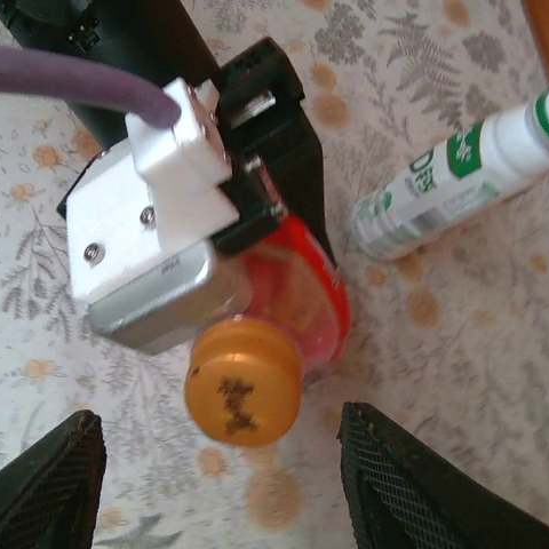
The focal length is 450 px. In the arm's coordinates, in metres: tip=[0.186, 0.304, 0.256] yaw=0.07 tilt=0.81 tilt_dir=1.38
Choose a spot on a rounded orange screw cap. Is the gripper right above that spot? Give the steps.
Rounded orange screw cap: at (241, 395)
Going straight down, the gripper lands at: (205, 426)
Gap right in the image ~ 0.008 m
Gap up in the image ~ 0.007 m
Image right, in the arm's axes = (cos(yaw), sin(yaw)) = (cos(0.07), sin(0.07)) = (0.998, 0.070)
Image up, in the arm's axes = (-sin(yaw), cos(yaw)) = (-0.070, 0.998)
Move = gap right * image right + gap up * image up = 0.008 * (0.998, 0.070) + 0.007 * (-0.070, 0.998) = (0.007, 0.008) m
Target = tip + move = (0.186, 0.304) + (0.007, 0.008) = (0.193, 0.312) m
Length of the move = sqrt(0.007**2 + 0.008**2) = 0.011 m
Lined up (within 0.02 m)? 0.011 < 0.02, so yes
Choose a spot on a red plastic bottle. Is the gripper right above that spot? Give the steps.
Red plastic bottle: at (310, 297)
Going straight down, the gripper lands at: (205, 426)
Gap right in the image ~ 0.037 m
Gap up in the image ~ 0.039 m
Image right, in the arm's axes = (cos(yaw), sin(yaw)) = (cos(0.07), sin(0.07)) = (0.998, 0.070)
Image up, in the arm's axes = (-sin(yaw), cos(yaw)) = (-0.070, 0.998)
Move = gap right * image right + gap up * image up = 0.037 * (0.998, 0.070) + 0.039 * (-0.070, 0.998) = (0.034, 0.042) m
Target = tip + move = (0.186, 0.304) + (0.034, 0.042) = (0.220, 0.346) m
Length of the move = sqrt(0.034**2 + 0.042**2) = 0.054 m
Lined up (within 0.02 m)? 0.054 >= 0.02, so no
